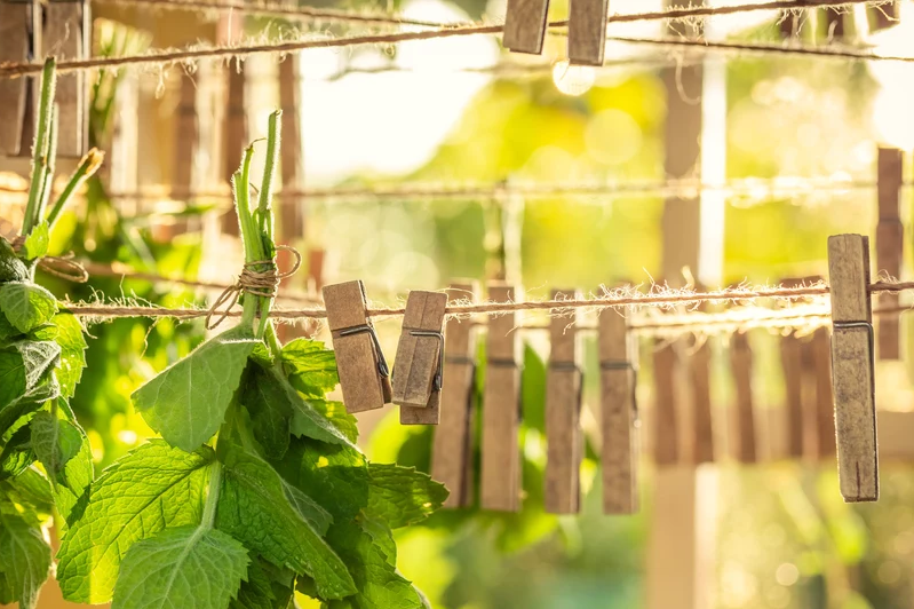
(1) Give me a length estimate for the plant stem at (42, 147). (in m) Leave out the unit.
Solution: 0.050
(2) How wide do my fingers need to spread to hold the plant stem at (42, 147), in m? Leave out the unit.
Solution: 0.004
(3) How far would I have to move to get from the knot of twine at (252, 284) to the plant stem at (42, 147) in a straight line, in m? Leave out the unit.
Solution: 0.080
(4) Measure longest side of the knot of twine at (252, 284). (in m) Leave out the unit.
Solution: 0.031
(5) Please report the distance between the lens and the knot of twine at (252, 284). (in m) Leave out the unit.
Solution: 0.373
